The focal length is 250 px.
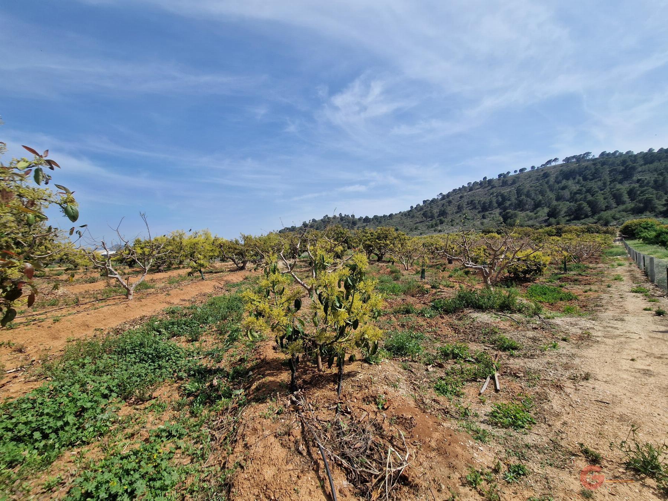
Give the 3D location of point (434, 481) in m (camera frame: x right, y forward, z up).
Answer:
(1.34, 3.31, -3.07)

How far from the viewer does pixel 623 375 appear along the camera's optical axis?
5.46 meters

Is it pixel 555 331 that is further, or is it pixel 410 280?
pixel 410 280

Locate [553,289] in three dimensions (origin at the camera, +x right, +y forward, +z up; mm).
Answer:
(11577, 13086, -2061)

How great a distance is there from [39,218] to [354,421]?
470cm

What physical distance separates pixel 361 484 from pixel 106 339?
336 inches

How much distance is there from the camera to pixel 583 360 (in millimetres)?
6121

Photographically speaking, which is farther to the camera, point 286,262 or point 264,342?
point 264,342

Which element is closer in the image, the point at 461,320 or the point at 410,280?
the point at 461,320

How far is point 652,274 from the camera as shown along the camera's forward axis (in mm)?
12672

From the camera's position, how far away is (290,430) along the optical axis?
4.04 meters

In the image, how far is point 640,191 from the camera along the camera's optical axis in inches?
2212

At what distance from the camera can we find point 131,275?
23766mm

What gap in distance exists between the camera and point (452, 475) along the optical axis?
3383 mm

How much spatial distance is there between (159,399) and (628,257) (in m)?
35.6

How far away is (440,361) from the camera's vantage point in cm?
646

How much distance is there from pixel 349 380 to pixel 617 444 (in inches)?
167

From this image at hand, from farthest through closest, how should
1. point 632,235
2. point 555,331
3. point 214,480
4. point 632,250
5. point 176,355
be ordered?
point 632,235 → point 632,250 → point 555,331 → point 176,355 → point 214,480

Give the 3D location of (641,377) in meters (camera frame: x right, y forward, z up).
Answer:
(6.59, 5.32, -2.73)

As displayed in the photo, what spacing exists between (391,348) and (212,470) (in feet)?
15.7

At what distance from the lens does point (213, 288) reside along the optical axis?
16.8m

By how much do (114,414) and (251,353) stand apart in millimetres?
2979

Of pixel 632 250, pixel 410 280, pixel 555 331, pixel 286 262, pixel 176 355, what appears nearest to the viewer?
pixel 286 262
